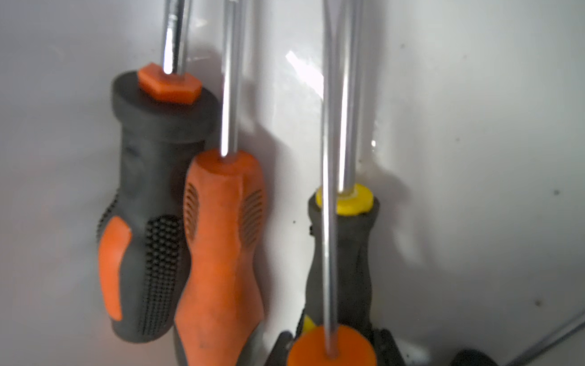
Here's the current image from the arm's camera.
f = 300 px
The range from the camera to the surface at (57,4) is 3.2 inches.
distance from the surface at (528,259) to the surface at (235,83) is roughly 3.7 inches
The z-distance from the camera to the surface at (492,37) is 2.5 inches.
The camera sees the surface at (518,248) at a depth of 3.1 inches.
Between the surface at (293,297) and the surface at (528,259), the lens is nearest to the surface at (528,259).
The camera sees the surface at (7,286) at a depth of 3.7 inches.
